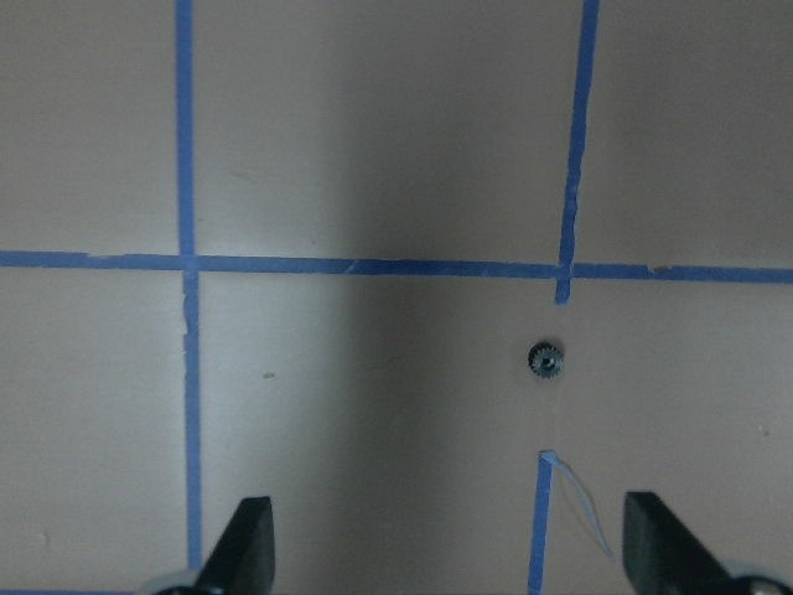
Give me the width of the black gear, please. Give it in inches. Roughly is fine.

1 inch, roughly.

